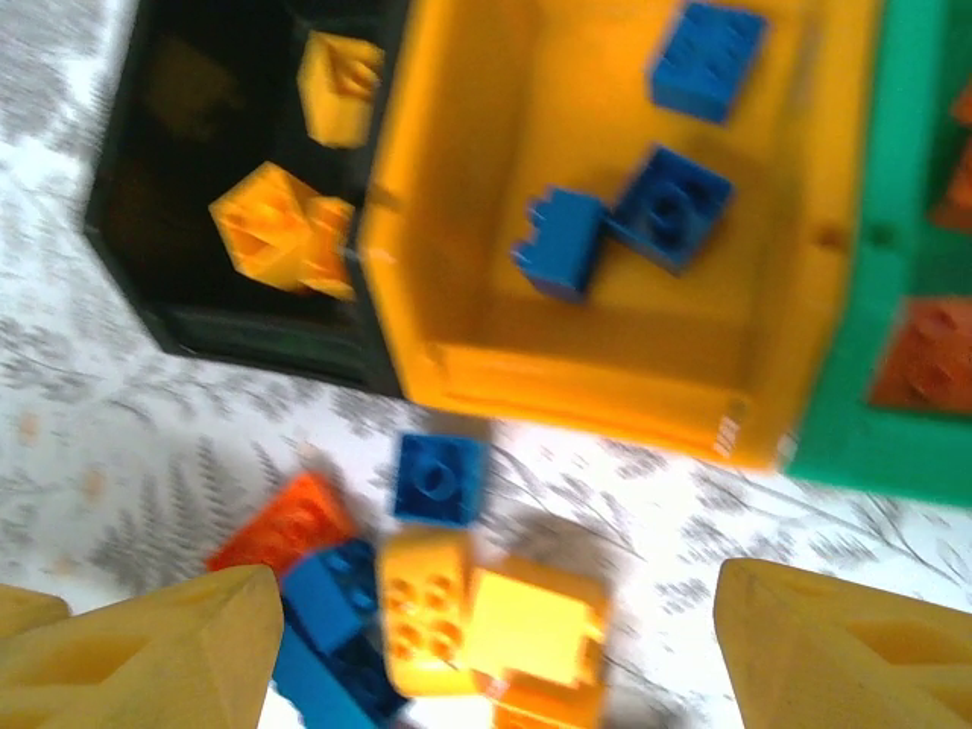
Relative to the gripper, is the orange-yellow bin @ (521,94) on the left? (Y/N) N
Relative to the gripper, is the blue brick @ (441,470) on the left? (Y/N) Y
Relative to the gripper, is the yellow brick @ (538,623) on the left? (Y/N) N
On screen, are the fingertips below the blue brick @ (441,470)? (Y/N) Y
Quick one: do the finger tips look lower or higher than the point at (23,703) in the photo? higher
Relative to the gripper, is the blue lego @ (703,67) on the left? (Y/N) N
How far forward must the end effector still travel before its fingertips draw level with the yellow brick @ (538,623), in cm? 6.5
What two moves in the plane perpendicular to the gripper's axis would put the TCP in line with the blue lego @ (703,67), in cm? right 7.3, up 7.9
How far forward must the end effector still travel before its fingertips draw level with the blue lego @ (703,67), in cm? 15.6
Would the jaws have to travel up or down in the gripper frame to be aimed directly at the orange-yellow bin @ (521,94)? up
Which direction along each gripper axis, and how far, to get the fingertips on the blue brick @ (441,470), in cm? left 1.8, down 5.5, forward 11.0
